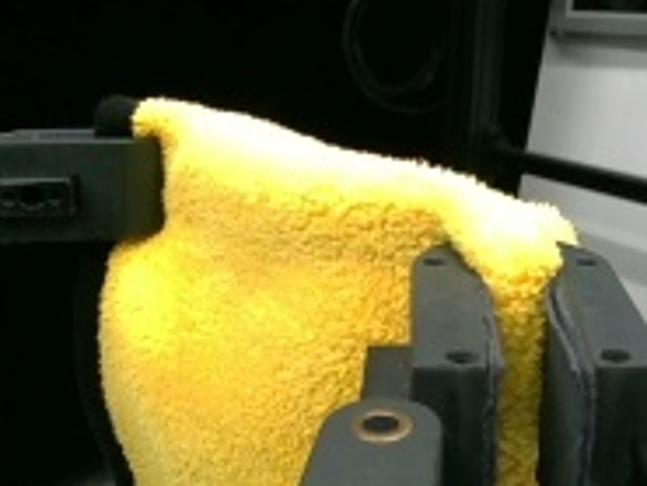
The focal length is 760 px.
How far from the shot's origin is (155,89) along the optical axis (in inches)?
52.88

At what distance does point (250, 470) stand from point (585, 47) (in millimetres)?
1622

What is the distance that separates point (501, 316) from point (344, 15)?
4.765 ft

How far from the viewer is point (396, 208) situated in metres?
0.133

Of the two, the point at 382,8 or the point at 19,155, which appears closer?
the point at 19,155

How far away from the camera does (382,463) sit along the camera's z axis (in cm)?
6.4

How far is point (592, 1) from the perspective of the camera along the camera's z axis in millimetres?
1549

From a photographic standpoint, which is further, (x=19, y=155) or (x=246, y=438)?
(x=19, y=155)

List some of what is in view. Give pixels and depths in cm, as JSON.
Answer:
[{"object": "towel", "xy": [292, 344], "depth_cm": 14.5}]

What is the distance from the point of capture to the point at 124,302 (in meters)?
0.185

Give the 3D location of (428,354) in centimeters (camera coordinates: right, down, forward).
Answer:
(1.1, 1.2, 7.9)

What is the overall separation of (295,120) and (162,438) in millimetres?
1360

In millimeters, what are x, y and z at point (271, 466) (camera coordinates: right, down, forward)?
(-9, 41, 140)

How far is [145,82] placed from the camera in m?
1.330

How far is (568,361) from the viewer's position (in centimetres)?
8.2

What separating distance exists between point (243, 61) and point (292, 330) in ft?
4.305

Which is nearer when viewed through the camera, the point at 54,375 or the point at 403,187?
the point at 403,187

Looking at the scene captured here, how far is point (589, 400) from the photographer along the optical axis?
0.250 feet
